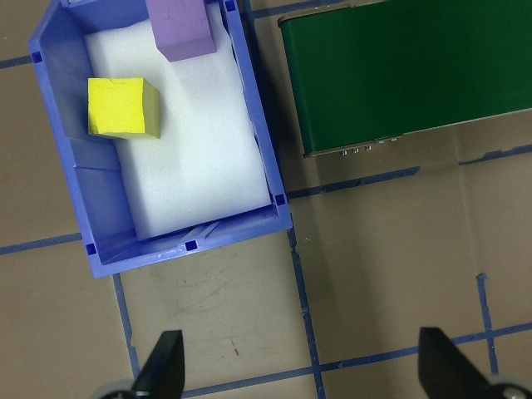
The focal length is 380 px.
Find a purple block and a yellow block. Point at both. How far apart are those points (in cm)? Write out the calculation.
Purple block: at (179, 29), depth ≈ 40.6 cm
Yellow block: at (124, 109), depth ≈ 40.7 cm
Gap across the image ≈ 10.3 cm
Depth gap = 40.7 - 40.6 = 0.1 cm
Straight-line distance = √(gap across the image² + depth gap²) = √(10.3² + 0.1²) = 10.3 cm
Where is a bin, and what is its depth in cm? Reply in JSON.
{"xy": [191, 240], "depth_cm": 36.7}
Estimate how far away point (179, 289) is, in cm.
51.6
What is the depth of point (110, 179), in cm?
44.2
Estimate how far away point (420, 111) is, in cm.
42.8
